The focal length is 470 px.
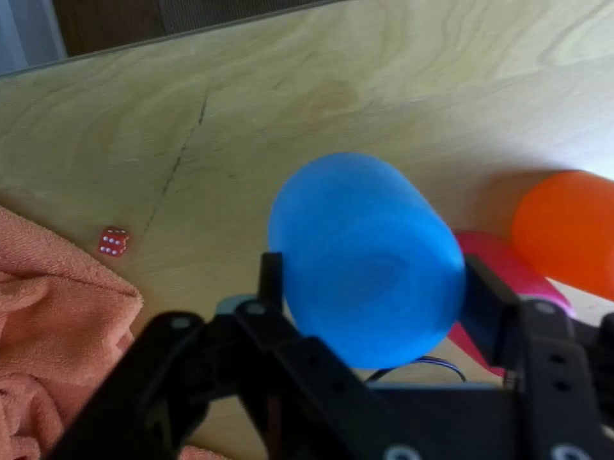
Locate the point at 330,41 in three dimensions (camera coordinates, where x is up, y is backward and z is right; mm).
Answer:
(117, -293, 14)

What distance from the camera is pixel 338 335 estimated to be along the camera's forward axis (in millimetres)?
155

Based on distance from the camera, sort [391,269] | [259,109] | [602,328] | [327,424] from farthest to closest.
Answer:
1. [259,109]
2. [391,269]
3. [602,328]
4. [327,424]

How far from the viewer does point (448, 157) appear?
1.030 ft

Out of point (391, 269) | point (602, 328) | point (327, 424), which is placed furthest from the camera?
point (391, 269)

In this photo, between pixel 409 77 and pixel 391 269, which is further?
pixel 409 77

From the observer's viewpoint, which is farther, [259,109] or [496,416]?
[259,109]

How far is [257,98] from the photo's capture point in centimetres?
29.8

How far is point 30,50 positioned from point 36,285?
0.764 meters

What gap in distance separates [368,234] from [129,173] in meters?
0.211

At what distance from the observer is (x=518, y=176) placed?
32.0 cm

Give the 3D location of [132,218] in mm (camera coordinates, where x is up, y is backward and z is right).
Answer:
(8, -311, -118)

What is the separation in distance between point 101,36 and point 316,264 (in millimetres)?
1049

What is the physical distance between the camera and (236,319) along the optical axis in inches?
4.62

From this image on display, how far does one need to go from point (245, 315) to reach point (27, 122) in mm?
256

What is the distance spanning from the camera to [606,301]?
1.133 ft

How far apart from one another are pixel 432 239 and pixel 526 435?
0.080 metres

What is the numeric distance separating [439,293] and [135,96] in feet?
0.761

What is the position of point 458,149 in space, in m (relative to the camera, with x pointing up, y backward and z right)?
(0.052, -0.313, 0.098)

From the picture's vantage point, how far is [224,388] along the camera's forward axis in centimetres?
11.7

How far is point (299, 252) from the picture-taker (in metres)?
0.153

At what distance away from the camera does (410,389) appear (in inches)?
3.82

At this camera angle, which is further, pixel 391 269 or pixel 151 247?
pixel 151 247
